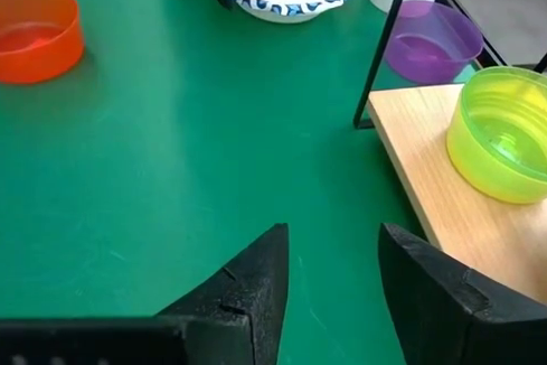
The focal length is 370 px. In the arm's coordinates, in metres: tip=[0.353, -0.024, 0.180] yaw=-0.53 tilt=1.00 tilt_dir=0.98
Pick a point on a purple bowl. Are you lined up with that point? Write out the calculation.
Purple bowl: pixel (435, 44)
Going straight down, the gripper lands at: (305, 360)
Error right in the image ≈ 0.155 m
Error up in the image ≈ 0.359 m
Image right, in the arm's axes = (cos(yaw), sin(yaw)) = (cos(-0.53), sin(-0.53)) = (0.863, -0.506)
Image up, in the arm's axes = (-sin(yaw), cos(yaw)) = (0.506, 0.863)
Move = error right × image right + error up × image up = 0.155 × (0.863, -0.506) + 0.359 × (0.506, 0.863) = (0.315, 0.231) m
Goal = tip + move = (0.353, -0.024) + (0.315, 0.231) = (0.668, 0.207) m
Length of the move = √(0.315² + 0.231²) = 0.391 m
Lined up (within 0.02 m)? 0.391 ≥ 0.02, so no
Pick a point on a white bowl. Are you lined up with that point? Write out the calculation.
White bowl: pixel (279, 1)
Going straight down, the gripper lands at: (305, 360)
Error right in the image ≈ -0.040 m
Error up in the image ≈ 0.394 m
Image right, in the arm's axes = (cos(yaw), sin(yaw)) = (cos(-0.53), sin(-0.53)) = (0.863, -0.506)
Image up, in the arm's axes = (-sin(yaw), cos(yaw)) = (0.506, 0.863)
Move = error right × image right + error up × image up = -0.040 × (0.863, -0.506) + 0.394 × (0.506, 0.863) = (0.165, 0.360) m
Goal = tip + move = (0.353, -0.024) + (0.165, 0.360) = (0.518, 0.336) m
Length of the move = √(0.165² + 0.360²) = 0.396 m
Lined up (within 0.02 m)? 0.396 ≥ 0.02, so no
